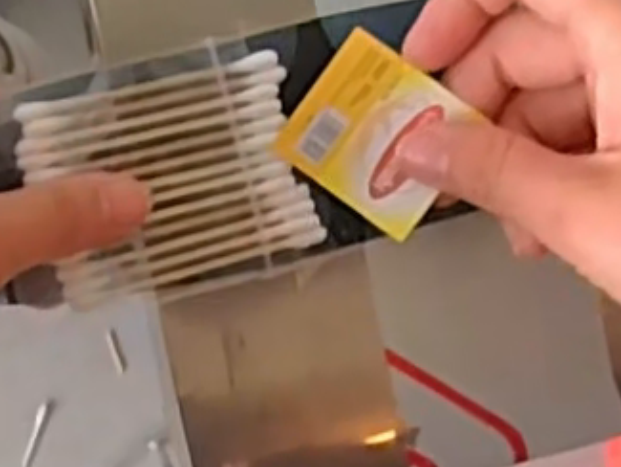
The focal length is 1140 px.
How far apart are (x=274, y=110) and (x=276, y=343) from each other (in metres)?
0.063

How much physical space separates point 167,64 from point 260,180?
1.57 inches

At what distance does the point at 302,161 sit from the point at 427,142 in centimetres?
3.3

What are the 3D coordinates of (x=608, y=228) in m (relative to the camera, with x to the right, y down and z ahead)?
(0.062, -0.001, 0.258)

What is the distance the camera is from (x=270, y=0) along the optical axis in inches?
12.10

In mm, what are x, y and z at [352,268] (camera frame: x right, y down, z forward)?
(11, 9, 319)

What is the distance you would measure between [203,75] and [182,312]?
6.4cm

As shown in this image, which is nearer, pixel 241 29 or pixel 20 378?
pixel 241 29

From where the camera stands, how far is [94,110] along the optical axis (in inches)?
11.69

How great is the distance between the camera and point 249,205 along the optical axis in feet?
1.001

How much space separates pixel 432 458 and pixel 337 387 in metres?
0.034

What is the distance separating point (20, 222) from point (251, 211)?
0.222 feet

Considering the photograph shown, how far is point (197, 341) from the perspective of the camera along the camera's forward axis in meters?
0.309

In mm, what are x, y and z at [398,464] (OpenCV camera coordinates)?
(23, 64, 330)

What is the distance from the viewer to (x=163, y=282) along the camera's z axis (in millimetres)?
306

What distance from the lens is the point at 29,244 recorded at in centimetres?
26.6

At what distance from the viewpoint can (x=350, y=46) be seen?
303 mm

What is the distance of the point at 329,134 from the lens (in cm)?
30.5

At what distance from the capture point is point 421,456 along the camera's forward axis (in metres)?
0.330
